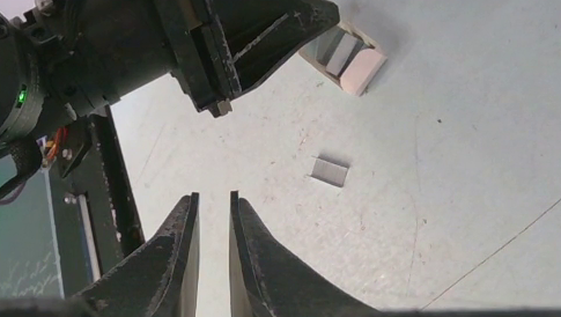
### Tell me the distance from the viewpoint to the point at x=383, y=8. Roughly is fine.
32 cm

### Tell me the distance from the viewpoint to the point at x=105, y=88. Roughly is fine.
23 cm

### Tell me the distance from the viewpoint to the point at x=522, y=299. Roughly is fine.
24 cm

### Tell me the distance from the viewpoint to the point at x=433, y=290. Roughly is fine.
26 cm

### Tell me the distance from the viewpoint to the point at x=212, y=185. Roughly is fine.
39 cm

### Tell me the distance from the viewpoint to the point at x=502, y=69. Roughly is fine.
26 cm

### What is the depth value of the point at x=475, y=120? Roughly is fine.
26 cm

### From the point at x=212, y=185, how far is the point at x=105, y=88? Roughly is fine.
18 cm

